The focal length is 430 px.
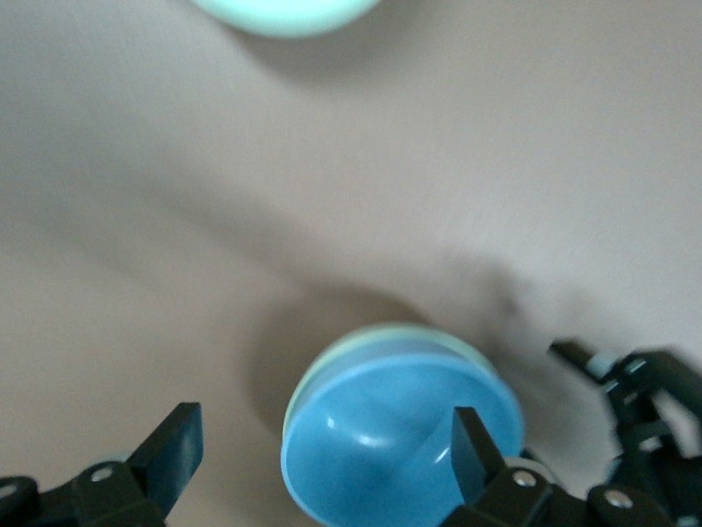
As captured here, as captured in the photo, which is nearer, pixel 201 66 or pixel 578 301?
pixel 201 66

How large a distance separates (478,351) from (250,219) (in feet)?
0.58

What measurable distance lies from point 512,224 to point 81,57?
0.27 m

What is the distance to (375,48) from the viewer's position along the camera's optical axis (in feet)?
0.80

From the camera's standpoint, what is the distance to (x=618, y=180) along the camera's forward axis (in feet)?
0.90

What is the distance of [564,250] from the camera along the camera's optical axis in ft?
0.93

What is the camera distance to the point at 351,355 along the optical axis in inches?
8.58

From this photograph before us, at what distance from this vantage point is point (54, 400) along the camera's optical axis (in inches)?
10.98

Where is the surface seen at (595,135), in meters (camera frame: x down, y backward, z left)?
(-0.084, -0.267, -0.152)

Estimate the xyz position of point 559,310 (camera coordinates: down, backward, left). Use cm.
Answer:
(2.9, -29.3, -14.2)

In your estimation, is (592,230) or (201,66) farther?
(592,230)

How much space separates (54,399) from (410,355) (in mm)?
240

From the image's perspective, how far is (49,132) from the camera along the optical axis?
242mm

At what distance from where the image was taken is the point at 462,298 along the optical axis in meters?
0.28

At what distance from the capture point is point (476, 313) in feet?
0.95

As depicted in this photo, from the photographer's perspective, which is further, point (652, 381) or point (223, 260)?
point (223, 260)

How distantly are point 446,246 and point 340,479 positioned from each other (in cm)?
16.2

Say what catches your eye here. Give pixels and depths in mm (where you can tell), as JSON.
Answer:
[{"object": "blue bowl", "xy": [395, 440], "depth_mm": 289}, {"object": "green bowl", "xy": [309, 372]}]
